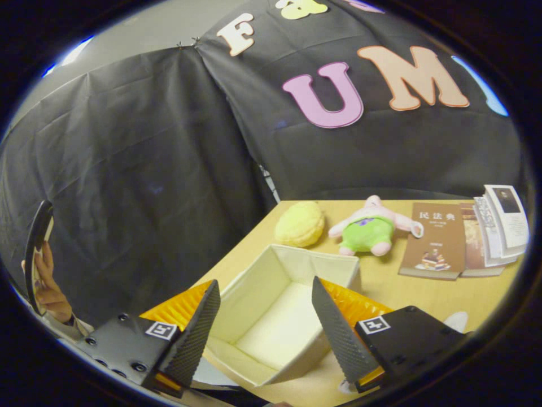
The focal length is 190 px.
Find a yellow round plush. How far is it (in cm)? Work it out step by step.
Position in the image: (300, 224)
Edge pixels: (275, 224), (326, 224)
Apparent span = 326 − 275 = 51 px
Physical span ≈ 15.5 cm
Depth = focal length × physical span / apparent span = 190 × 15.5 / 51 = 57.7 cm
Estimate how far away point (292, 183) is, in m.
0.96
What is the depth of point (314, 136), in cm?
73.3
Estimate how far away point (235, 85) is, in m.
0.76
